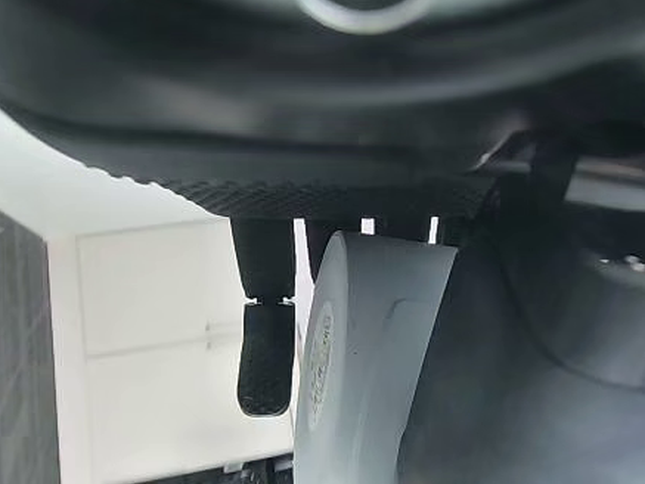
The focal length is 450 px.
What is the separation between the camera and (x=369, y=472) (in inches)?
3.38

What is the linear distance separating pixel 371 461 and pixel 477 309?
4.5 cm

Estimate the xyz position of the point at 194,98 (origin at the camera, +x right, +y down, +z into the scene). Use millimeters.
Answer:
(-14, -15, 52)

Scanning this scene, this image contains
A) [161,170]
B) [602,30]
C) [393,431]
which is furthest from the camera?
[393,431]

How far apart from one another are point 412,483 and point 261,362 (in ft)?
0.27

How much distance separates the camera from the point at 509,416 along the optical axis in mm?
55

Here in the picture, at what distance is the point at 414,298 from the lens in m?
0.09

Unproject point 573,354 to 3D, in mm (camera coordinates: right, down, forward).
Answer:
(30, 13, 49)

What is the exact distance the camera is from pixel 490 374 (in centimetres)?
5.8

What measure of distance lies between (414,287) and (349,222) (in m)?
0.03

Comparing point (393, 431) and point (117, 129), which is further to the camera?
point (393, 431)

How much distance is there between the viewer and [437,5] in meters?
0.05

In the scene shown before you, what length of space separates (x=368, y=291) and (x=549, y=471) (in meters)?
0.05

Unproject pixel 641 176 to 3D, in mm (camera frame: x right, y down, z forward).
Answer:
(38, -8, 50)

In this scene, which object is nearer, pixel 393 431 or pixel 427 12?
pixel 427 12

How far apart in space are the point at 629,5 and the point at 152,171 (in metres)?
0.06

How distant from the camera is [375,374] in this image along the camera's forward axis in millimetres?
86

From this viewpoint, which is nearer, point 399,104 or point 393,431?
point 399,104

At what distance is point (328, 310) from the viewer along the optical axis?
10.8 cm

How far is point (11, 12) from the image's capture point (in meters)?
0.05

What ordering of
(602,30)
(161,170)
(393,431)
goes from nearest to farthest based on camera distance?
(602,30), (161,170), (393,431)

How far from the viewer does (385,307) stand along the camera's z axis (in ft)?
0.30
